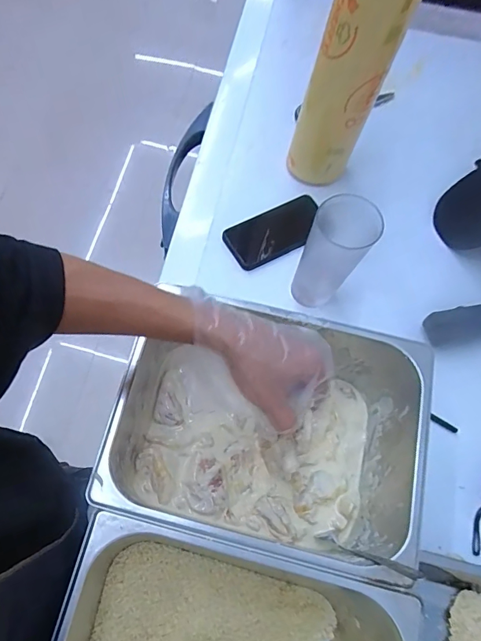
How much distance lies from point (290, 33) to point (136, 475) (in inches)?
34.27

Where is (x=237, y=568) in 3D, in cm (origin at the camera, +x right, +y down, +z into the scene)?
(-0.3, 28.6, 43.4)

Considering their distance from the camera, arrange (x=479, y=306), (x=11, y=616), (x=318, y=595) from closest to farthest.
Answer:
(x=11, y=616)
(x=318, y=595)
(x=479, y=306)

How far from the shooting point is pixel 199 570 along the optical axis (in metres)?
0.410

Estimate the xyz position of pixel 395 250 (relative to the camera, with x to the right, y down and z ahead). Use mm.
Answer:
(227, -91, 731)

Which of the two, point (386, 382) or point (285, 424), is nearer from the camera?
point (285, 424)

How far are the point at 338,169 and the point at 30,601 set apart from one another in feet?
2.385

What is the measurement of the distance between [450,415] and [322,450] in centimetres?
19.9

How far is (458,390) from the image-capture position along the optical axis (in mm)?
634

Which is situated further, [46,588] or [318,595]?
[318,595]

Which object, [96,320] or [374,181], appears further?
[374,181]

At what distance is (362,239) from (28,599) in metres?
0.544

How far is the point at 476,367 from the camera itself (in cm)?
65.7

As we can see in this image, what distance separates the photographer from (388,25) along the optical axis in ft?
1.952

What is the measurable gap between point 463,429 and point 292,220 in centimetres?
39.5

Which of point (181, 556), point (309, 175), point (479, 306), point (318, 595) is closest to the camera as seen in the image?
point (181, 556)

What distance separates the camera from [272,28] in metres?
0.976

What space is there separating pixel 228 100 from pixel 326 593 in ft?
2.701

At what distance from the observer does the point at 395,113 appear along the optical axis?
87.7 cm

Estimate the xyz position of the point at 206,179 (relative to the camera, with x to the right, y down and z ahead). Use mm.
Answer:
(-67, -219, 765)

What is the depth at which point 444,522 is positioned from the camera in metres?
0.548

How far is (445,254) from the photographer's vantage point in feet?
2.401

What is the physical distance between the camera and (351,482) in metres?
0.512
